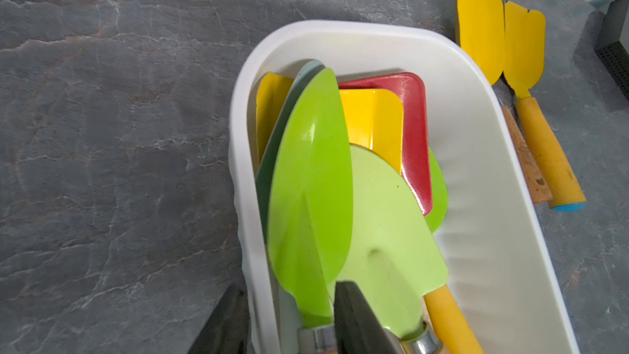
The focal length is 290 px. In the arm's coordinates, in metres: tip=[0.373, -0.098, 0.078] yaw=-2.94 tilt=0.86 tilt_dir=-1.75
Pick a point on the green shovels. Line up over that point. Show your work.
Green shovels: at (311, 179)
Spot straight below the gripper: (281, 300)
Gap right in the image ≈ 0.021 m
Gap up in the image ≈ 0.045 m
Image right, in the arm's axes = (cos(yaw), sin(yaw)) = (cos(-2.94), sin(-2.94)) = (-0.980, -0.200)
Image up, in the arm's axes = (-sin(yaw), cos(yaw)) = (0.200, -0.980)
Move = gap right × image right + gap up × image up = 0.021 × (-0.980, -0.200) + 0.045 × (0.200, -0.980) = (-0.012, -0.048) m
New position = tip + move = (0.373, -0.098) + (-0.012, -0.048) = (0.361, -0.146) m
Distance to move = √((-0.012)² + (-0.048)²) = 0.049 m
Lined up already (within 0.02 m)? 0.049 ≥ 0.02, so no
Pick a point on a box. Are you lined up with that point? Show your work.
Box: at (494, 201)
Spot straight below the gripper: (281, 300)
Gap right in the image ≈ 0.155 m
Gap up in the image ≈ 0.040 m
Image right, in the arm's axes = (cos(yaw), sin(yaw)) = (cos(-2.94), sin(-2.94)) = (-0.980, -0.200)
Image up, in the arm's axes = (-sin(yaw), cos(yaw)) = (0.200, -0.980)
Move = gap right × image right + gap up × image up = 0.155 × (-0.980, -0.200) + 0.040 × (0.200, -0.980) = (-0.144, -0.070) m
New position = tip + move = (0.373, -0.098) + (-0.144, -0.070) = (0.229, -0.168) m
Distance to move = √((-0.144)² + (-0.070)²) = 0.160 m
Lined up (within 0.02 m)? 0.160 ≥ 0.02, so no
